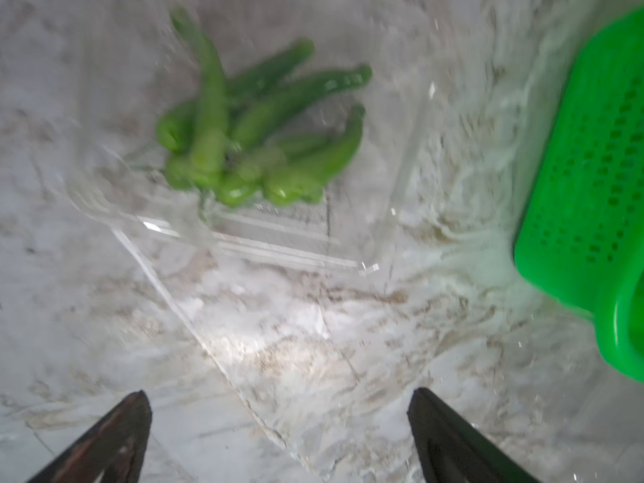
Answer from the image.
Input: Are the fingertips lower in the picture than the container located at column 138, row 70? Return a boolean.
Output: true
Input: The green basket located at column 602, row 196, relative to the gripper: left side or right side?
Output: right
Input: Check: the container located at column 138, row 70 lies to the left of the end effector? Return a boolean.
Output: true
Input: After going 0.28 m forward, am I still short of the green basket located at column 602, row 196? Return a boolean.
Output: false
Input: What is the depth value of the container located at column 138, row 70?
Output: roughly 0.171 m
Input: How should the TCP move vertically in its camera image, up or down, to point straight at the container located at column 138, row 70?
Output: up
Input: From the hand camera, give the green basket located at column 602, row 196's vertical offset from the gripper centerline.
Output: up by 0.035 m
